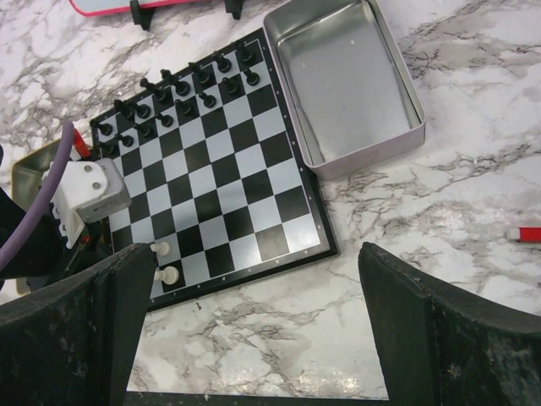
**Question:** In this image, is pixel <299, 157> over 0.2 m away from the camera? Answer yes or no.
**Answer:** Yes

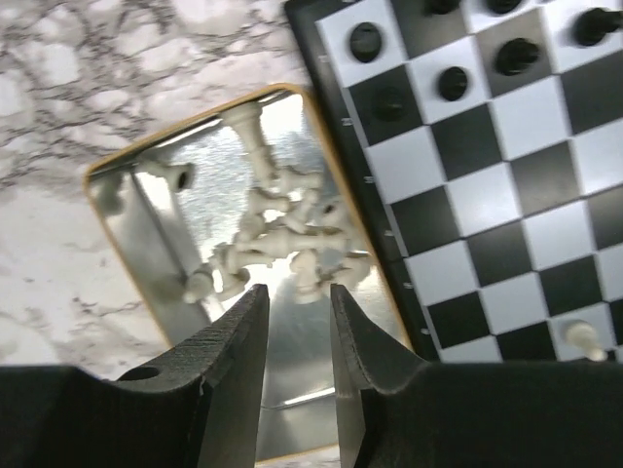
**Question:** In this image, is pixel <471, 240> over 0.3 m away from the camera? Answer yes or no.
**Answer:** No

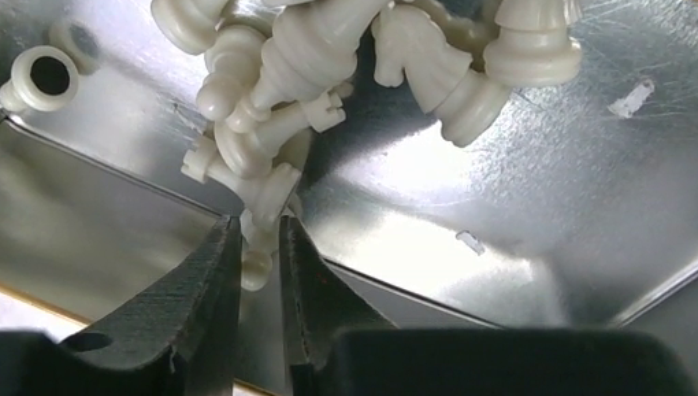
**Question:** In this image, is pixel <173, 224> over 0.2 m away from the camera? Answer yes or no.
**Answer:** No

